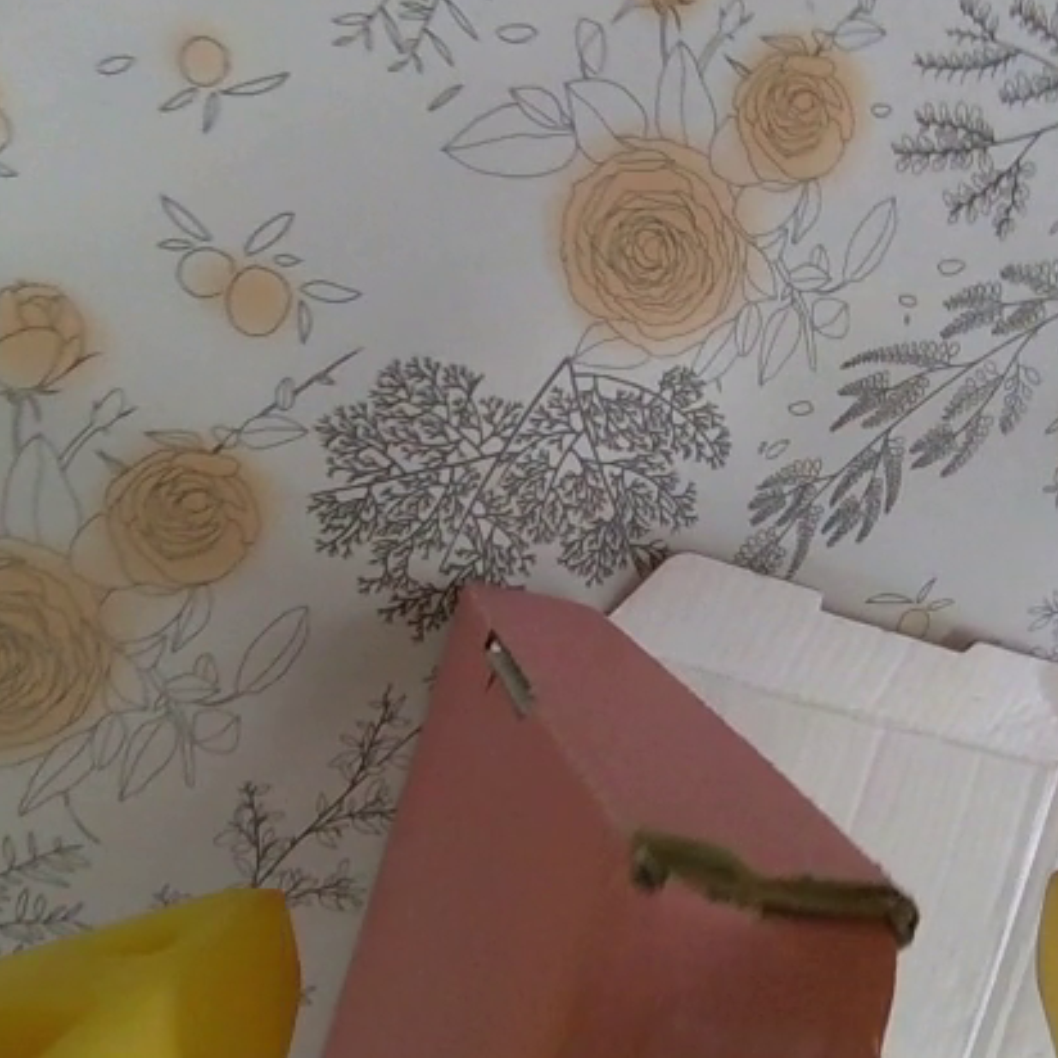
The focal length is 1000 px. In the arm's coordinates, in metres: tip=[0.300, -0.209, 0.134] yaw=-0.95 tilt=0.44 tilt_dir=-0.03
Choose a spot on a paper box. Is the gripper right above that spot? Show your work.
Paper box: pixel (550, 1015)
Going straight down, the gripper lands at: (662, 927)
Offset right in the picture ≈ -0.013 m
Offset up in the picture ≈ -0.002 m
Picture right, in the arm's axes = (cos(yaw), sin(yaw)) = (cos(-0.95), sin(-0.95)) = (0.582, -0.813)
Picture up, in the arm's axes = (-sin(yaw), cos(yaw)) = (0.813, 0.582)
Move = offset right × picture right + offset up × picture up = -0.013 × (0.582, -0.813) + (-0.002) × (0.813, 0.582) = (-0.009, 0.009) m
Target = tip + move = (0.300, -0.209) + (-0.009, 0.009) = (0.291, -0.200) m
Length of the move = √((-0.009)² + 0.009²) = 0.013 m
Lined up (within 0.02 m)? 0.013 < 0.02, so yes
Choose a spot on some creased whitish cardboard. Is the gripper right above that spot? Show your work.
Creased whitish cardboard: pixel (928, 745)
Going straight down, the gripper lands at: (662, 927)
Offset right in the picture ≈ 0.100 m
Offset up in the picture ≈ -0.026 m (measured parallel to the ground, though from here the point appears above the landing spot)
Picture right, in the arm's axes = (cos(yaw), sin(yaw)) = (cos(-0.95), sin(-0.95)) = (0.582, -0.813)
Picture up, in the arm's axes = (-sin(yaw), cos(yaw)) = (0.813, 0.582)
Move = offset right × picture right + offset up × picture up = 0.100 × (0.582, -0.813) + (-0.026) × (0.813, 0.582) = (0.037, -0.096) m
Target = tip + move = (0.300, -0.209) + (0.037, -0.096) = (0.337, -0.305) m
Length of the move = √(0.037² + (-0.096)²) = 0.103 m
Lined up (within 0.02 m)? 0.103 ≥ 0.02, so no
